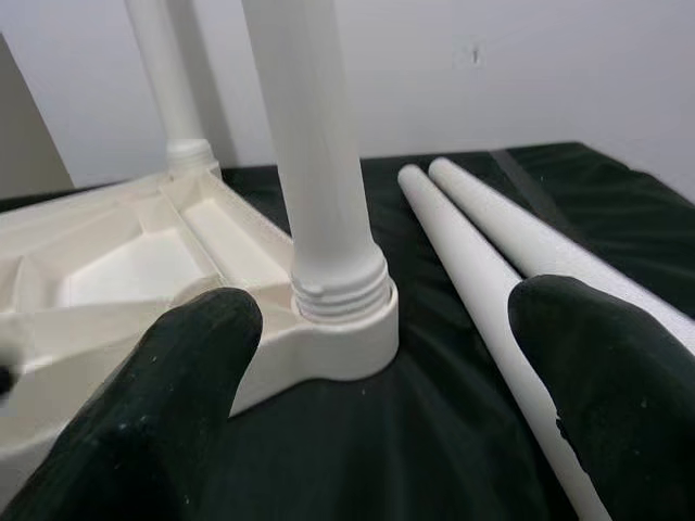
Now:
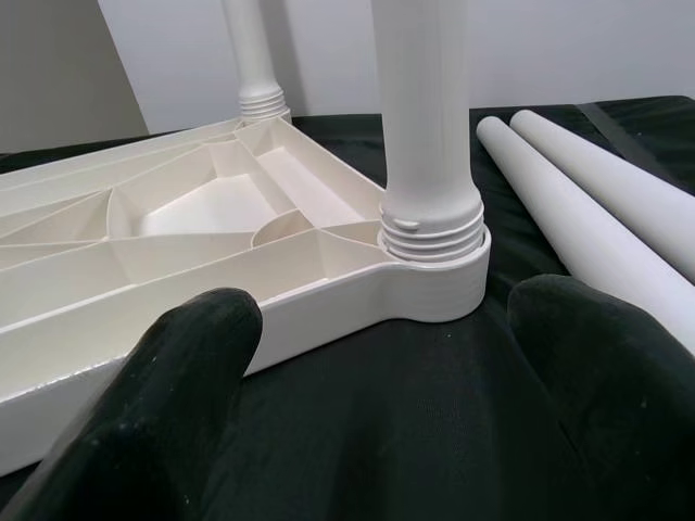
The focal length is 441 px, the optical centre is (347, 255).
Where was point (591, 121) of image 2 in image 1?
[501, 167]
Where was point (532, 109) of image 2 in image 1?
[448, 156]
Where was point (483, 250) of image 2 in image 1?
[389, 308]
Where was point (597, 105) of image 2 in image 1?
[507, 151]
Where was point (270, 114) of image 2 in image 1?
[198, 168]
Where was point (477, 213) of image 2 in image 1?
[380, 273]
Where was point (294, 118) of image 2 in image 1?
[224, 170]
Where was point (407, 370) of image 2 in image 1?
[321, 433]
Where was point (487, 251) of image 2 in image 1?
[393, 308]
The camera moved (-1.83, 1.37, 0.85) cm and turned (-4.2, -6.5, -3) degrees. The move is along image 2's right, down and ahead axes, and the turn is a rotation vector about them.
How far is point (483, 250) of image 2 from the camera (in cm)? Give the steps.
In image 1: (389, 308)
Lens distortion: small
Corrected for the turn = (389, 308) rotated by (4.2, 6.5, 3) degrees = (438, 280)
Disparity in x = 438 − 483 = -45 px
Pixels from centre = 438 − 347 = 91 px
Depth = (focal length × move right − pixels from centre × move ahead) ÷ disparity = (441 × (-1.83) − 91 × 0.85) ÷ (-45) = (-807.03 − 77.35) ÷ (-45) = -884.38 ÷ (-45) = 19.7 cm
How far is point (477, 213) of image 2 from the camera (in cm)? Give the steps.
In image 1: (380, 273)
Lens distortion: small
Corrected for the turn = (380, 273) rotated by (4.2, 6.5, 3) degrees = (431, 244)
Disparity in x = 431 − 477 = -46 px
Pixels from centre = 431 − 347 = 84 px
Depth = (focal length × move right − pixels from centre × move ahead) ÷ disparity = (441 × (-1.83) − 84 × 0.85) ÷ (-46) = (-807.03 − 71.4) ÷ (-46) = -878.43 ÷ (-46) = 19.1 cm
